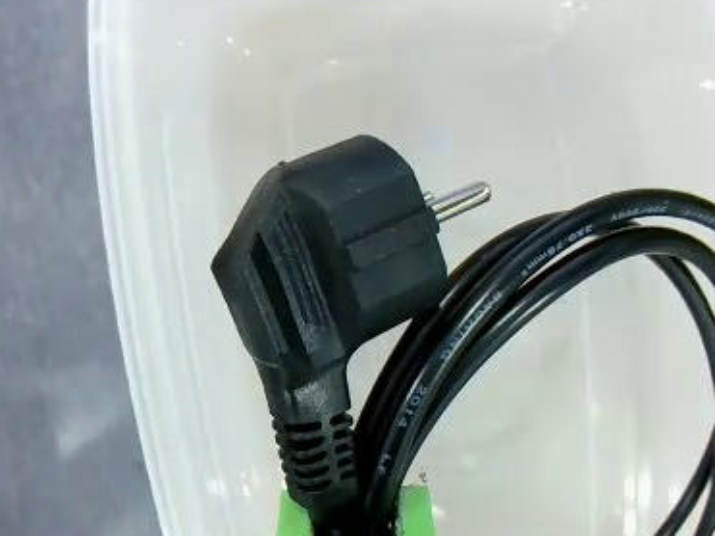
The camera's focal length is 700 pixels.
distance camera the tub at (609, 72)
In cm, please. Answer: roughly 27.7 cm
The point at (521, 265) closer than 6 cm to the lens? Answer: no
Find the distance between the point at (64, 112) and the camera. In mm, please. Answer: roughly 1158 mm
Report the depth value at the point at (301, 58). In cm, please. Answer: roughly 28.3 cm
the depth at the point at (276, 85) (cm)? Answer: roughly 28.3 cm
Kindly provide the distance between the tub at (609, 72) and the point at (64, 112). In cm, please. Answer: roughly 109.9 cm
